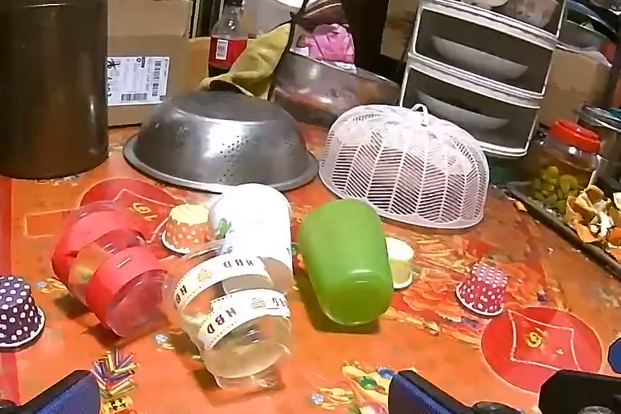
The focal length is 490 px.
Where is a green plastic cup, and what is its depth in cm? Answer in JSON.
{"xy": [345, 262], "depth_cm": 34.7}
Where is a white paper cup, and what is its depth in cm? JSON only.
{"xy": [253, 223], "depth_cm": 36.5}
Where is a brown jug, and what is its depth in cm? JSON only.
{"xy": [43, 65], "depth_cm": 47.6}
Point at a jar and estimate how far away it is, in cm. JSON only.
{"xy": [565, 157], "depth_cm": 58.7}
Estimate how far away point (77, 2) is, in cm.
46.2
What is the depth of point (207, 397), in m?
0.30
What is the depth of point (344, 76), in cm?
77.4
